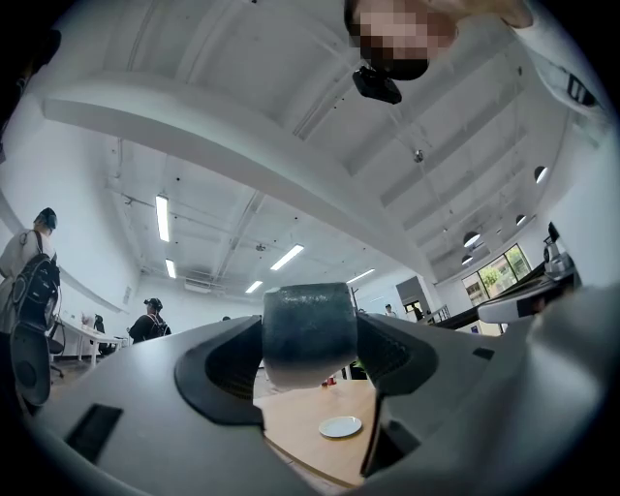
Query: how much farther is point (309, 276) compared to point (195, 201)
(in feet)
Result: 12.3 ft
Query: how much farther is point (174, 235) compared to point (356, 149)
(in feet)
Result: 2.3 ft
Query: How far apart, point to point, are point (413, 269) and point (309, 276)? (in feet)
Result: 12.8 ft
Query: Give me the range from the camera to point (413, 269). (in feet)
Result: 10.8 ft
